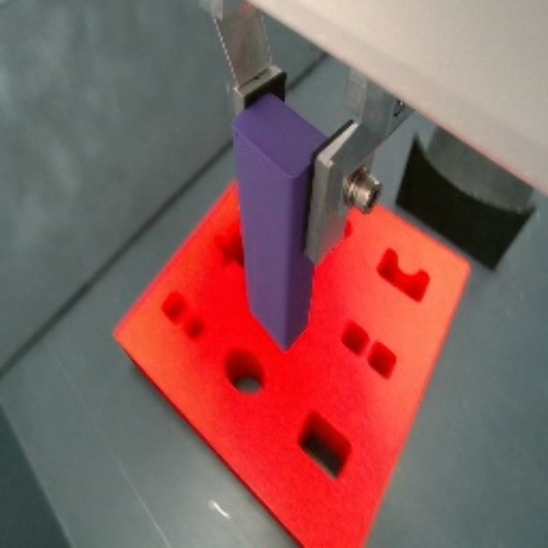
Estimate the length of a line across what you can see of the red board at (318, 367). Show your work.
Physical size ≈ 24.3 cm
Opposite edges: (141, 296), (418, 407)
Size in the image = √((418 − 141)² + (407 − 296)²) = 298 px
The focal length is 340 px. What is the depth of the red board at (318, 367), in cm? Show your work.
Depth = focal length × physical size ÷ size in the image = 340 × 24.3 ÷ 298 = 27.7 cm
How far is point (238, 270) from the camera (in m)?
0.313
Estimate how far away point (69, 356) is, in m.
0.338
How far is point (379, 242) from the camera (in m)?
0.318
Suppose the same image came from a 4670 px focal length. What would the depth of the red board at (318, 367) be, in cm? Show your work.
Depth = focal length × physical size ÷ size in the image = 4670 × 24.3 ÷ 298 = 380.8 cm
